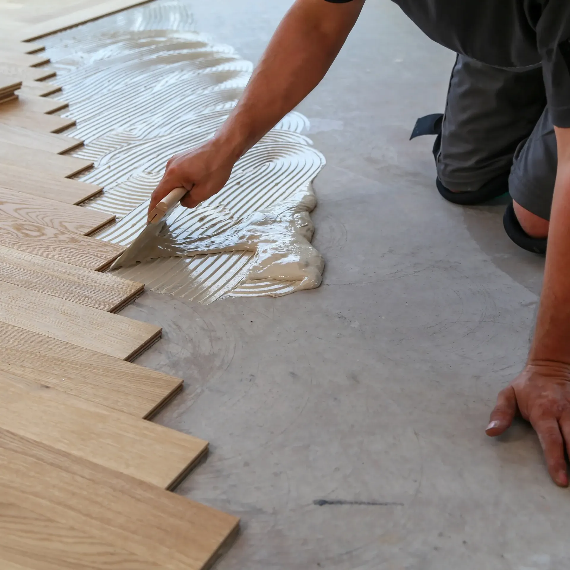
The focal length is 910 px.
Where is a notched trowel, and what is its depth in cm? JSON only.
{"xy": [150, 229], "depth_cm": 177.9}
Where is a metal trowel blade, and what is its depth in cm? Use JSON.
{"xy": [138, 246], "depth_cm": 178.7}
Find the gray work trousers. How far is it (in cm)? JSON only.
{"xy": [498, 134], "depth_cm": 203.0}
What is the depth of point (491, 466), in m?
1.454
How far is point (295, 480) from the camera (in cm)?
143.2
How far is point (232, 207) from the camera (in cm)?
199.2
